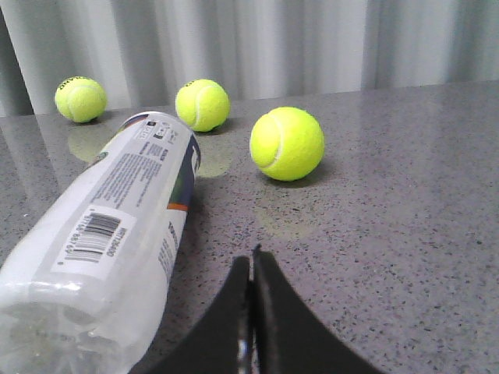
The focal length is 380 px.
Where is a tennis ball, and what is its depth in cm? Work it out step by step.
Location: (286, 140)
Edges: (249, 143), (323, 143)
Apparent size = 323 - 249 = 74 px
True size ~ 6.4 cm
Depth = focal length * true size / apparent size = 380 * 6.4 / 74 = 32.9 cm
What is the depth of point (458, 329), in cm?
18.5
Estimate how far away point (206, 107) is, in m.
0.45
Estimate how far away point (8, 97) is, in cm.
64.5
